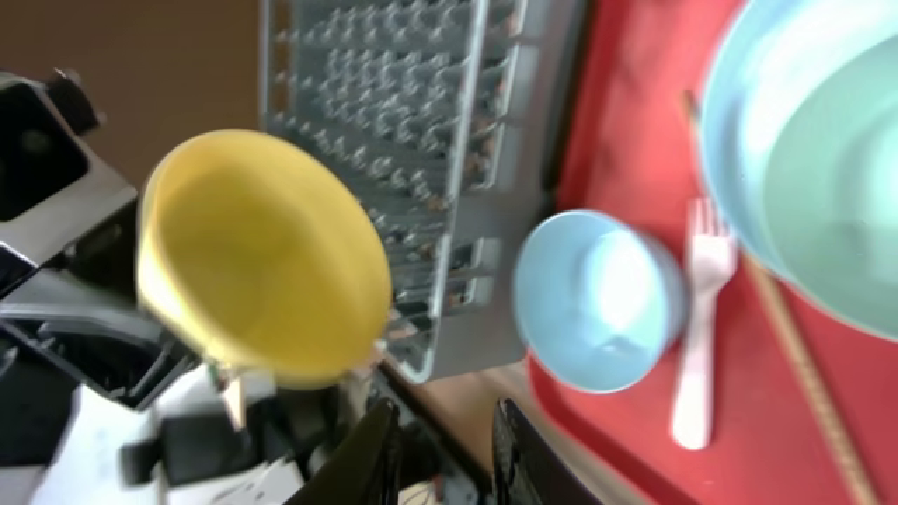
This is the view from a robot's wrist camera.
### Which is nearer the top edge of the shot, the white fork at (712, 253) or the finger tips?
the white fork at (712, 253)

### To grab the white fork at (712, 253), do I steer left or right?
right

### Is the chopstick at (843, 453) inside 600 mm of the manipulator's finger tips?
yes

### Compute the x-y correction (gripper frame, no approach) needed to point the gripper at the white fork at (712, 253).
right: 15.7 cm, then down: 4.1 cm

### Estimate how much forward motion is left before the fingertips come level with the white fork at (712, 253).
approx. 17.3 cm

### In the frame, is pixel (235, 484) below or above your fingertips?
below

